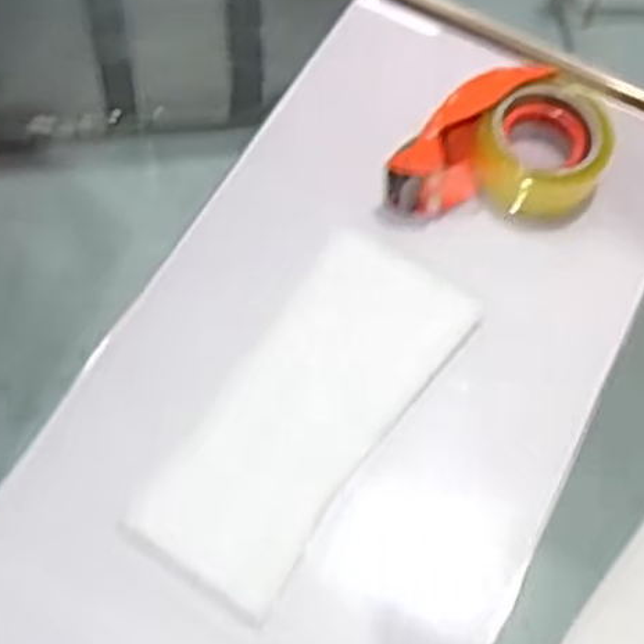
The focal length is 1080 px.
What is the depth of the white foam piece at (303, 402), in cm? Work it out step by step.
Opposite edges: (412, 261), (186, 576)
True size ≈ 29.0 cm
Size in pixels = √((412 − 186)² + (576 − 261)²) = 388 px
Distance from the camera = focal length × true size ÷ size in pixels = 1080 × 29.0 ÷ 388 = 80.7 cm
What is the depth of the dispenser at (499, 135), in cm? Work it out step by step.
Opposite edges: (391, 155), (611, 155)
True size ≈ 18.3 cm
Size in pixels = 611 − 391 = 220 px
Distance from the camera = focal length × true size ÷ size in pixels = 1080 × 18.3 ÷ 220 = 89.8 cm
